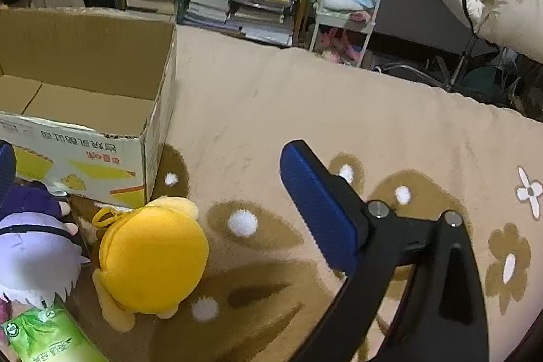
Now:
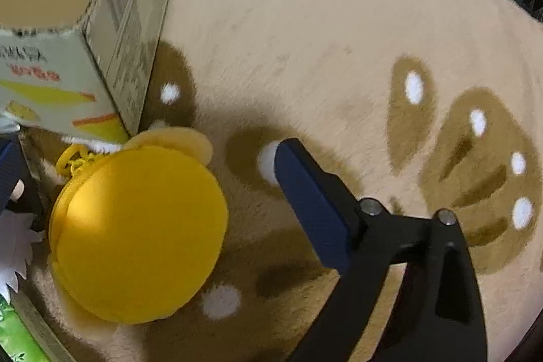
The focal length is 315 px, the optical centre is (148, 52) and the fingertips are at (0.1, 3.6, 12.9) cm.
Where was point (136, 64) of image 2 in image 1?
[155, 159]
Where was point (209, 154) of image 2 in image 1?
[197, 215]
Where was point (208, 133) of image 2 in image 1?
[196, 204]
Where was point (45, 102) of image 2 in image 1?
[99, 177]
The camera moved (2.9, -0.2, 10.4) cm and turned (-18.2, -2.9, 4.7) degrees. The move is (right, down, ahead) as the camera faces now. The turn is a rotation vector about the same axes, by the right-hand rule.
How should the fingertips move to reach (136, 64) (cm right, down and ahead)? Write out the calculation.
In image 1: (155, 159)
Lens distortion: small
Without the rotation = (155, 159) rotated by (18.2, 2.9, -4.7) degrees = (175, 54)
Shift in x = 175 - 136 = 39 px
Pixels from centre = 175 - 148 = 27 px
Depth = (focal length * move right - pixels from centre * move ahead) / shift = (315 * 2.9 - 27 * 10.4) / 39 = (913.5 - 280.8) / 39 = 632.7 / 39 = 16.2 cm
Right of the camera = (x - centre x) * depth / focal length = (136 - 148) * 16.2 / 315 = -0.6 cm
Down from the camera = (y - centre y) * depth / focal length = (64 - 52) * 16.2 / 315 = 0.6 cm
From the fingertips = (right, down, depth) - fingertips = (-0.6, 0.6, 16.2) - (0.1, 3.6, 12.9) = (-0.7, -3.0, 3.3) cm
Between the fingers? no
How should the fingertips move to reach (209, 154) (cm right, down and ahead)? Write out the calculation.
In image 1: (197, 215)
Lens distortion: too large to triangulate
Depth by eye ≈ 15.8 cm
Right of the camera ≈ 3.3 cm
Down from the camera ≈ 5.4 cm
From the fingertips = (right, down, depth) - fingertips = (3.3, 5.4, 15.8) - (0.1, 3.6, 12.9) = (3.2, 1.8, 2.9) cm
Between the fingers? no
